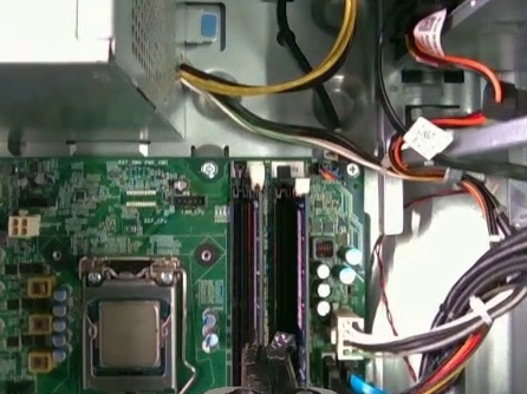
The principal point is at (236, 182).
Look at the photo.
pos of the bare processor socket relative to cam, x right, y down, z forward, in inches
(-2.0, 3.0, 9.0)
